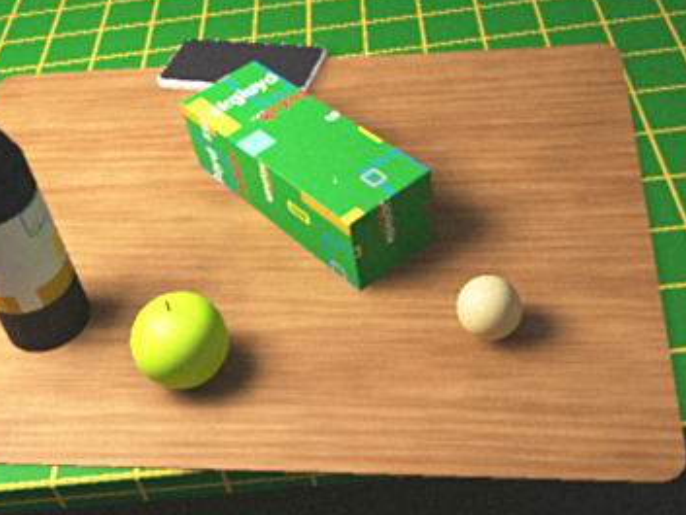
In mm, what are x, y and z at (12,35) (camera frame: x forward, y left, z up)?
(1001, 334, 224)

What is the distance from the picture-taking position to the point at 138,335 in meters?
0.618

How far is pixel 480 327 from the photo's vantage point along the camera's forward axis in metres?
0.619

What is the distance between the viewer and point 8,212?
0.604 meters

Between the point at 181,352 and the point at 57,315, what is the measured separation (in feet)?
0.369

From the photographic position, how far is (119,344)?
2.231 ft

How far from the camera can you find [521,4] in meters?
0.914

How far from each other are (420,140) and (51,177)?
30.4 cm

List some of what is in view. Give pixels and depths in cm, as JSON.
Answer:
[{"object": "phone", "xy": [228, 55], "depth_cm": 90.2}, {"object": "ball", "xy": [488, 308], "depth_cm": 61.4}, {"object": "box", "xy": [313, 173], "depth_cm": 68.1}]

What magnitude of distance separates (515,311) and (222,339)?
0.181m

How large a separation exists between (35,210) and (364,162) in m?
0.217

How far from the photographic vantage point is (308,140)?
70.7 centimetres

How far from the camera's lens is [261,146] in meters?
0.710

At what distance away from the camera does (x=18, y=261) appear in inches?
24.70

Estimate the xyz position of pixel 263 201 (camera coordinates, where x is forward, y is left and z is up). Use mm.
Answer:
(736, 58, 41)
